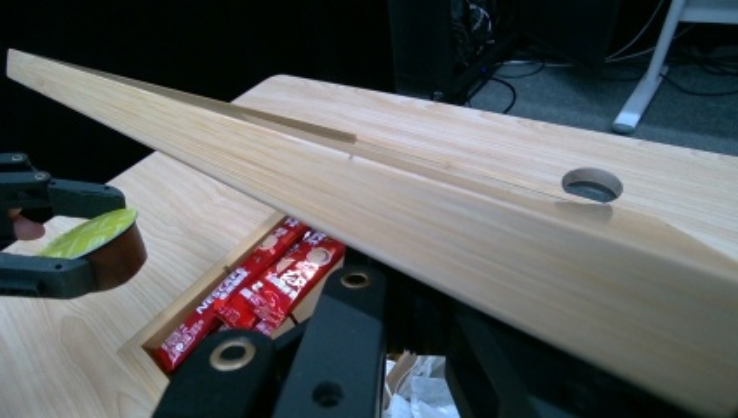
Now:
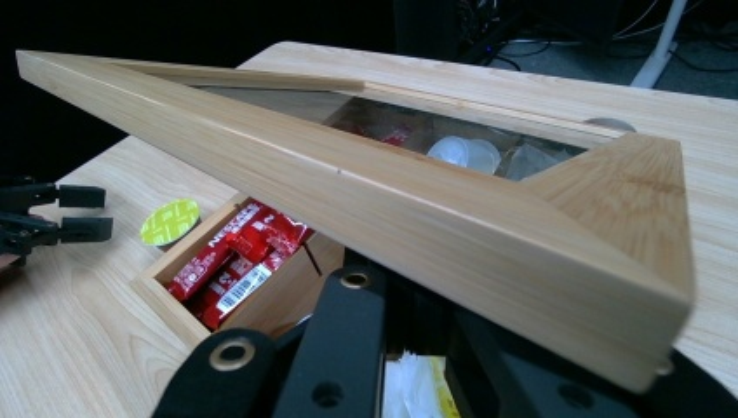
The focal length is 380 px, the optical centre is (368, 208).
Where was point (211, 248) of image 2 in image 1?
[199, 314]
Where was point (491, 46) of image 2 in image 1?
[487, 67]
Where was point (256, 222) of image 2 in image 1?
[244, 288]
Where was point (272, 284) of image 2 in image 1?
hidden
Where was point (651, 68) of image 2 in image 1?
[643, 93]
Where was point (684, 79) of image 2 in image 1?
[676, 103]
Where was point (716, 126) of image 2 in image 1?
[698, 180]
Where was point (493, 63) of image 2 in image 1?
[488, 85]
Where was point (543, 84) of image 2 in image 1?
[532, 129]
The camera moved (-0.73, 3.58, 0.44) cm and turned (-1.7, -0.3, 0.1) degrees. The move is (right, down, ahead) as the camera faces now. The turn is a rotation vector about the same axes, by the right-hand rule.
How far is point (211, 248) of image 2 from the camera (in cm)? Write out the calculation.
Same point in image 1: (199, 314)
Lens distortion: small
With the camera's turn undone = (199, 314) rotated by (1.7, 0.3, -0.1) degrees = (203, 302)
Shift in y = 302 − 248 = 54 px
Pixels from centre = 302 − 208 = 94 px
Depth = (focal length × move down − pixels from centre × move ahead) ÷ shift = (380 × 3.58 − 94 × 0.44) ÷ 54 = (1360.4 − 41.36) ÷ 54 = 1319.04 ÷ 54 = 24.4 cm
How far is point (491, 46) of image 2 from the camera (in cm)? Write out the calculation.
Same point in image 1: (487, 67)
Lens distortion: small
With the camera's turn undone = (487, 67) rotated by (1.7, 0.3, -0.1) degrees = (490, 54)
Shift in y = 54 − 46 = 8 px, too small to triangulate
Estimated depth ≈ 169.0 cm
